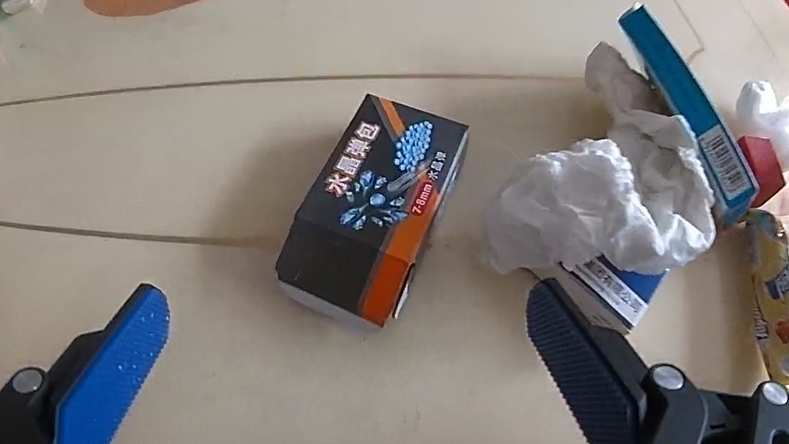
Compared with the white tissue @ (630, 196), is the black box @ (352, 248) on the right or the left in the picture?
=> Left
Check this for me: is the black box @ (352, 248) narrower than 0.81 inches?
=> No
